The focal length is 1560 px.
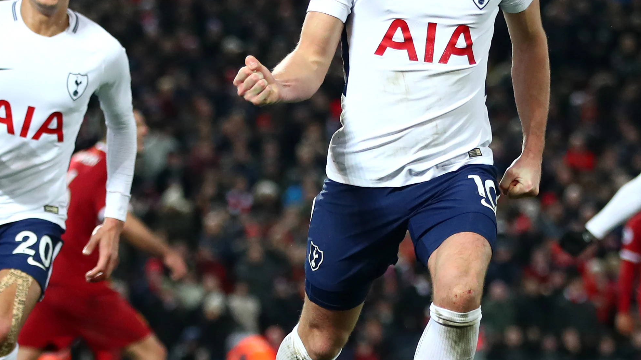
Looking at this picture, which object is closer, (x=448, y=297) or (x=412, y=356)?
(x=448, y=297)

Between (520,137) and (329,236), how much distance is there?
19.1 meters

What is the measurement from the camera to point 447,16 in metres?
6.08

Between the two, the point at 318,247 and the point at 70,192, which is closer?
the point at 318,247

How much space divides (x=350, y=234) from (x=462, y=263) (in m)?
0.56

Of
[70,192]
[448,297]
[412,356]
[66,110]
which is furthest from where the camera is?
[412,356]

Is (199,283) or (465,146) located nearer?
(465,146)

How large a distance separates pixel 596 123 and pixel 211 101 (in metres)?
6.47

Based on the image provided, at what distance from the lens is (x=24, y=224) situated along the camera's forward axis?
7.80m

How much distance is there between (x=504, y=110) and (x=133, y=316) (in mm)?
13868

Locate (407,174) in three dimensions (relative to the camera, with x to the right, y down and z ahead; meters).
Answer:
(0.34, -0.02, 6.10)

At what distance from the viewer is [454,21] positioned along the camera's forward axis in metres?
6.09

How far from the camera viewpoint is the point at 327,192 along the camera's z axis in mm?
6291

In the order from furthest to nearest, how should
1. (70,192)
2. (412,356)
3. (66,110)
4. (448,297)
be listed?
(412,356) > (70,192) > (66,110) > (448,297)

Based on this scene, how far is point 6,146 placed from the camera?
7.80 metres

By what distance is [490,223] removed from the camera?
19.7 ft

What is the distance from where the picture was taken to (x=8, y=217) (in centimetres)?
780

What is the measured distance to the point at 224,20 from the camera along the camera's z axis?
25.4 metres

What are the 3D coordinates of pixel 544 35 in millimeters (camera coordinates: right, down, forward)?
(954, -614, 6595)

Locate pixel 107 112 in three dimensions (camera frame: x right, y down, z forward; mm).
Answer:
(-1102, -349, 8179)

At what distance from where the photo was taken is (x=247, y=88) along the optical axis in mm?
5380

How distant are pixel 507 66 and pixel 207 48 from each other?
539 centimetres

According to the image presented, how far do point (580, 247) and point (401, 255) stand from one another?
37.3ft
